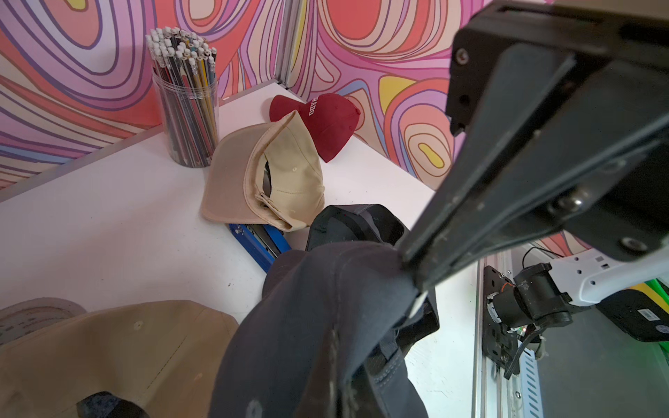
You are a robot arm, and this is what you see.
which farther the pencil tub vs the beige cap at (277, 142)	beige cap
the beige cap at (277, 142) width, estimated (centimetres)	20
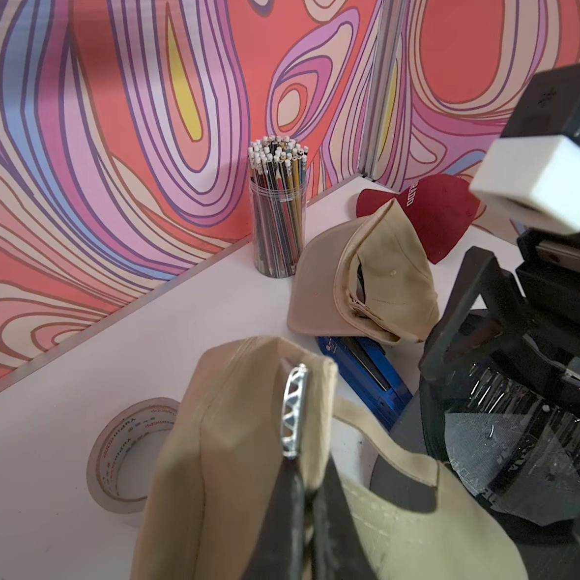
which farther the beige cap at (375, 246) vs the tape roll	beige cap
